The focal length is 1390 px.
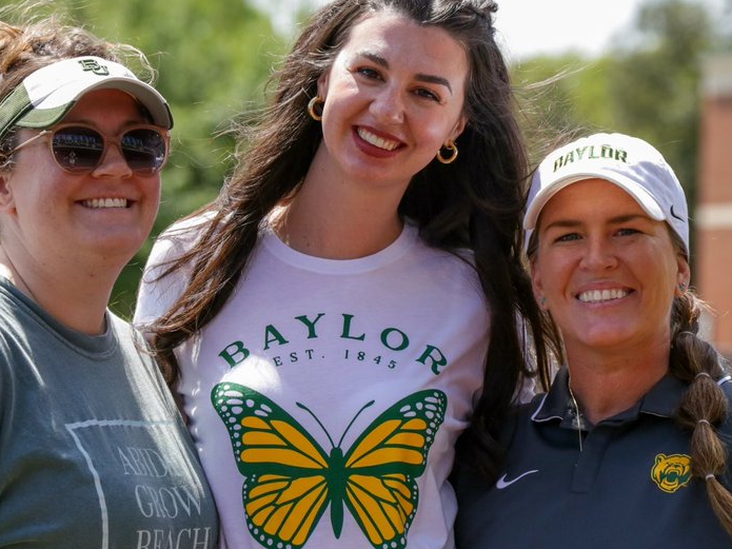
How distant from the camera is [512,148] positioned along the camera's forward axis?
3540 mm

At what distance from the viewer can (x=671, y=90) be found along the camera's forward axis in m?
50.3

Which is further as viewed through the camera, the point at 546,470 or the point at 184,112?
the point at 184,112

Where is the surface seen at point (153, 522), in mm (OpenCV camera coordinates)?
(-402, 468, 2615)

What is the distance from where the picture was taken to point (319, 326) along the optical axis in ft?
10.2

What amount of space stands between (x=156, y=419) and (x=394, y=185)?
2.69 feet

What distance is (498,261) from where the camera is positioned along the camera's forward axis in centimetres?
338

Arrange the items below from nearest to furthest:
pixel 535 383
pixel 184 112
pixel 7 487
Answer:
pixel 7 487 < pixel 535 383 < pixel 184 112

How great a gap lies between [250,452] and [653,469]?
856 millimetres

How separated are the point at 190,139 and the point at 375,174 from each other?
24683 millimetres

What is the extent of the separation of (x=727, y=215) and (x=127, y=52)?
28.0 metres

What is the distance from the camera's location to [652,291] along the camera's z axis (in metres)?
2.89

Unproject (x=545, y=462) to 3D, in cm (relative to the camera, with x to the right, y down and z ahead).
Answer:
(38, 40, 295)

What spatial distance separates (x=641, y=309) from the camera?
289 centimetres

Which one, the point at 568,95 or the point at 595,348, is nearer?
the point at 595,348

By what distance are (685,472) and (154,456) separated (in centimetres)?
105

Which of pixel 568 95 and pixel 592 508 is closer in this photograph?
pixel 592 508

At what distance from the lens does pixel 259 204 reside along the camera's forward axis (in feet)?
11.2

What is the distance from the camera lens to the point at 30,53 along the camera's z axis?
282 cm

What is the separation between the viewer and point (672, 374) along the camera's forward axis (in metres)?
2.93

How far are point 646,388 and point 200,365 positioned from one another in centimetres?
99

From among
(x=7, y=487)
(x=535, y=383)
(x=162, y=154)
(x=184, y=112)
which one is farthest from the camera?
(x=184, y=112)

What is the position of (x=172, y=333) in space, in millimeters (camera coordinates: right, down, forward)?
(-441, 134, 3156)
